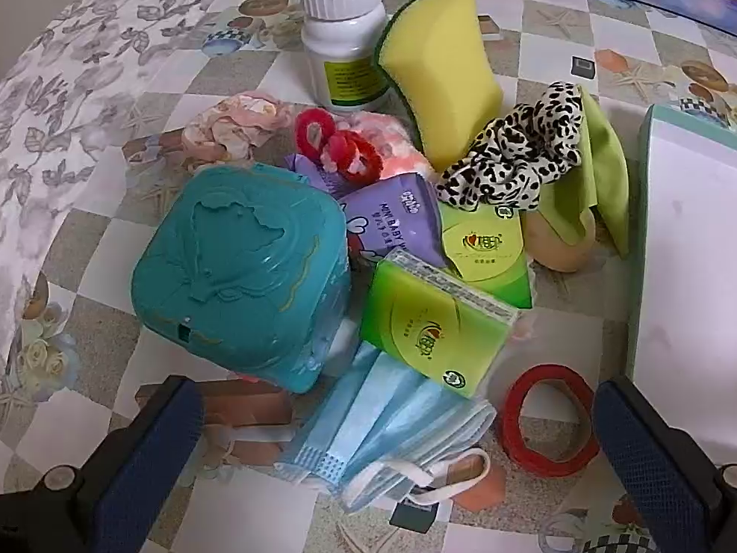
Q: Check whether the width of the green packet at column 449, row 329 is under 1in.
a. Yes b. No
A: b. No
Q: Report the depth value at the green packet at column 449, row 329.
a. 7.9in b. 16.8in
A: a. 7.9in
Q: how far is it the teal plastic case at column 242, row 276 to the green packet at column 449, row 329
a. 1.6in b. 3.6in
A: b. 3.6in
